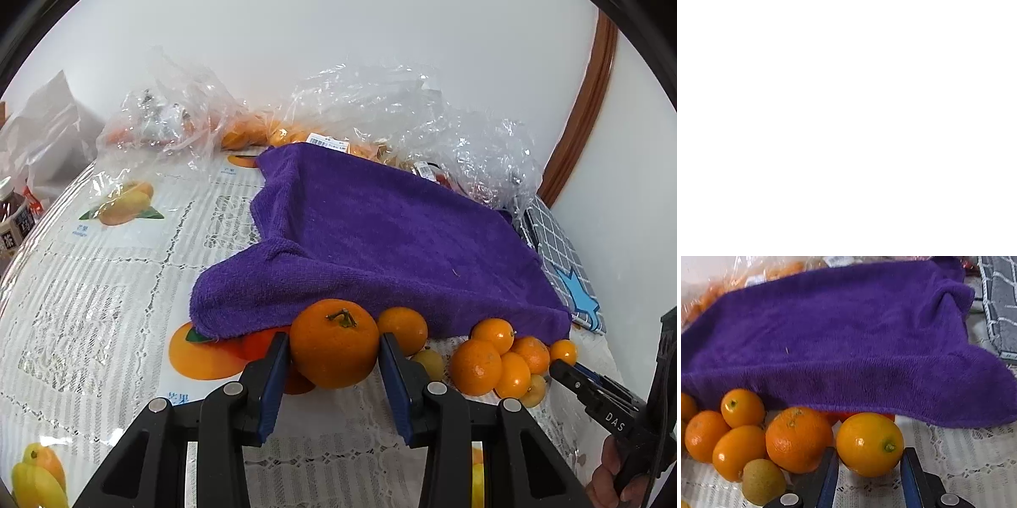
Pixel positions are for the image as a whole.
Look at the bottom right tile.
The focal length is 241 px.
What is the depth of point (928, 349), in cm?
19.4
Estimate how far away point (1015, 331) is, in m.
0.17
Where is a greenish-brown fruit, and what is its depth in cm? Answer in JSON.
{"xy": [764, 480], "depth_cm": 11.5}
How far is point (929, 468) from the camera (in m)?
0.13
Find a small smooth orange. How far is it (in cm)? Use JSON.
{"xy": [870, 444], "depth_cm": 11.0}
